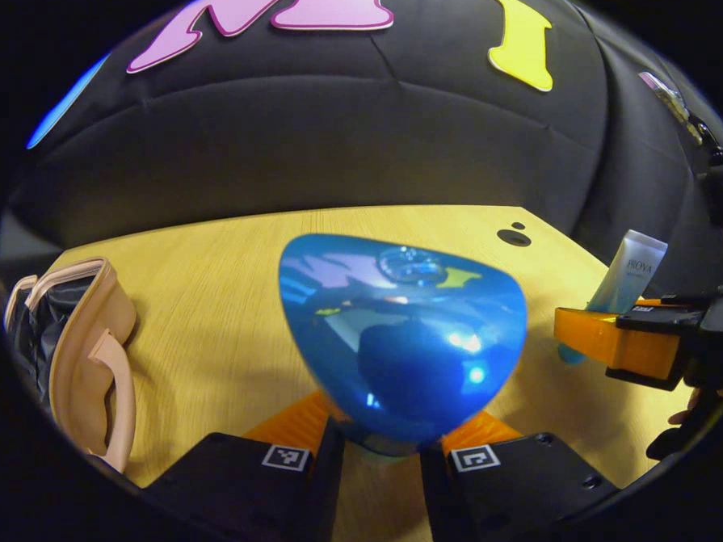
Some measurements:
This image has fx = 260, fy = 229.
Question: Who's farther from the camera here, the surface at column 359, row 115 or the surface at column 192, row 239?
Answer: The surface at column 192, row 239.

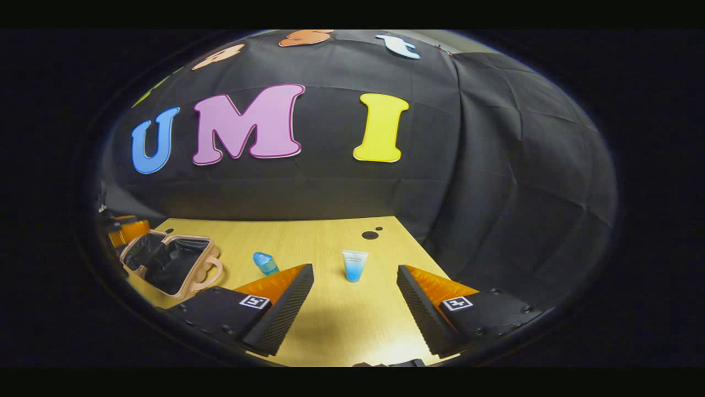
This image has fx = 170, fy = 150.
Question: Who's farther from the camera here, the surface at column 301, row 168 or the surface at column 359, row 207?
Answer: The surface at column 359, row 207.

